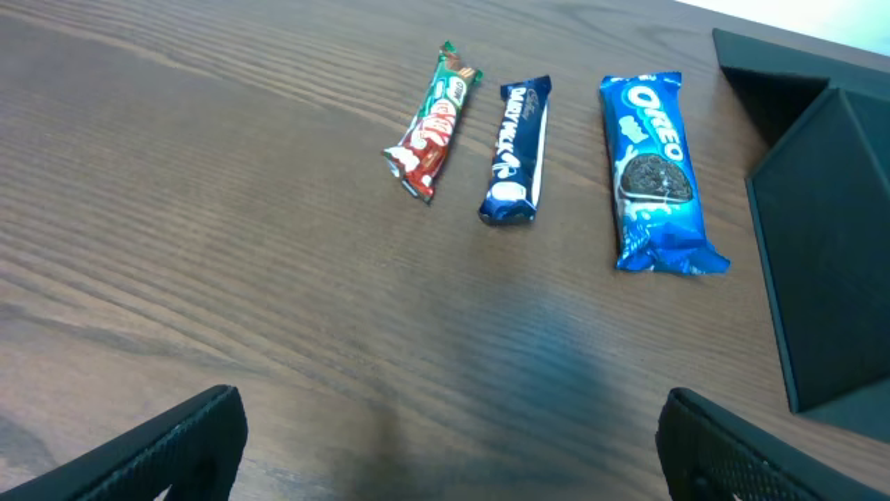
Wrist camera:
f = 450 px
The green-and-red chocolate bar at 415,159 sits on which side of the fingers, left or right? Should be left.
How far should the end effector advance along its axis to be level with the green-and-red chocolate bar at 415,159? About 0.191 metres, forward only.
